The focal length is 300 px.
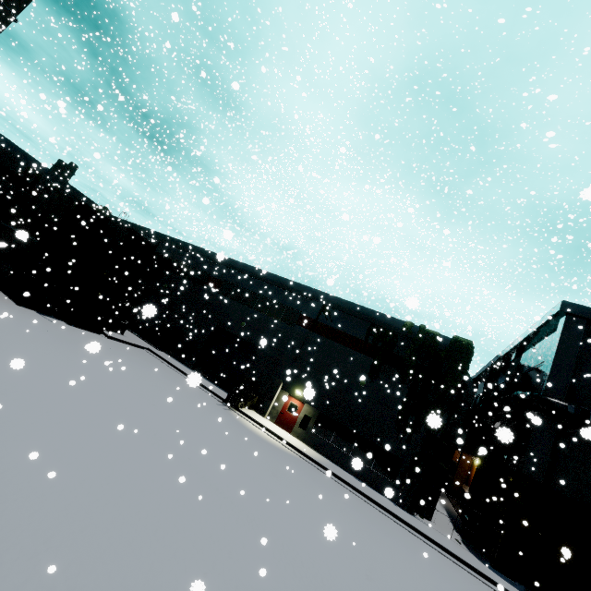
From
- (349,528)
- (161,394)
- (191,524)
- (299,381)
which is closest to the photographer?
(191,524)

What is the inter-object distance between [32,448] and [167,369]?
16202 millimetres

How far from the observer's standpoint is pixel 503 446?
2247cm

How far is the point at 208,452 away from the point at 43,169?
123 ft

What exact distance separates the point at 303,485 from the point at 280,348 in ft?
38.2

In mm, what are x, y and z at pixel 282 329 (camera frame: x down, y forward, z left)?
(2841, 24906, 1129)

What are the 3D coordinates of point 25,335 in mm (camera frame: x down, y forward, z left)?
(1877, 13805, 12618)

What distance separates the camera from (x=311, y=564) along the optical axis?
317 inches

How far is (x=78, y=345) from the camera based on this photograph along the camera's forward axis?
16547 millimetres

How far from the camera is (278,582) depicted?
22.1ft

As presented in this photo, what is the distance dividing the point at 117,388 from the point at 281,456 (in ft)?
29.5

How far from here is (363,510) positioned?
14.5m

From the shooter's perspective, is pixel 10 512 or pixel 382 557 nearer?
pixel 10 512

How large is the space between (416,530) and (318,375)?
34.2ft

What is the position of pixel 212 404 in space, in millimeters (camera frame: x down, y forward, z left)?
(7166, 19516, 5458)

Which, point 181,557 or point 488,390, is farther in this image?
point 488,390

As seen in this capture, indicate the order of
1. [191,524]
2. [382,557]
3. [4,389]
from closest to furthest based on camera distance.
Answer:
[191,524] → [4,389] → [382,557]

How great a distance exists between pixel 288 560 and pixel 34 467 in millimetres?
6426

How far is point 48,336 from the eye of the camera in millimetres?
15438

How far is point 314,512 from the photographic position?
449 inches

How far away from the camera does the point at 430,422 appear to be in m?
2.71

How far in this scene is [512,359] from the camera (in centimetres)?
2727

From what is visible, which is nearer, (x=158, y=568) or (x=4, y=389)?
(x=158, y=568)
